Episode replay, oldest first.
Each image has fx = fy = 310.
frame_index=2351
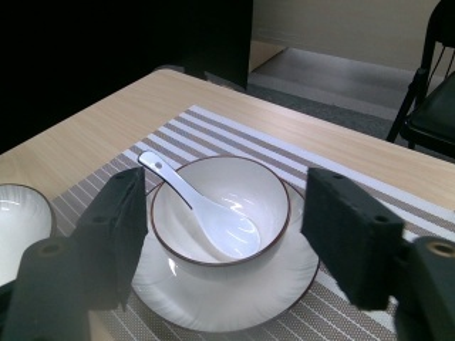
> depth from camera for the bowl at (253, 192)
28.6 centimeters
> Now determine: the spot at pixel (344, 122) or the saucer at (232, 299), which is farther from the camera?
the spot at pixel (344, 122)
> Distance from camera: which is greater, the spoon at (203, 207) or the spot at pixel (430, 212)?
the spot at pixel (430, 212)
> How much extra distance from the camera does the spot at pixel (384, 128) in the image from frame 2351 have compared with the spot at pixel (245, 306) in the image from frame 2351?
121.5 centimeters
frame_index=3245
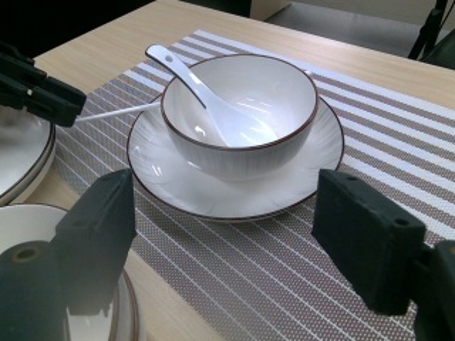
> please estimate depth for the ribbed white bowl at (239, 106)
26.9 centimeters
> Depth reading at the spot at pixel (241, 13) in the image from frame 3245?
136.4 centimeters
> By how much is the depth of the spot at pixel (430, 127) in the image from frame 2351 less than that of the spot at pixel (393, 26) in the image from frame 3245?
101.5 centimeters
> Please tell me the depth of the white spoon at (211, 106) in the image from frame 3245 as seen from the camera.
25.1 centimeters
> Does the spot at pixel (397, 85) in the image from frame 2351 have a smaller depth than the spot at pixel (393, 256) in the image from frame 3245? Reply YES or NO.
NO
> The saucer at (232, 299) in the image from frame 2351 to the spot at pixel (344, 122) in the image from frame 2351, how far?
141.8 centimeters
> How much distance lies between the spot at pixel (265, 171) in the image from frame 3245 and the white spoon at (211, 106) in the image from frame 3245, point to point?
7.4 centimeters
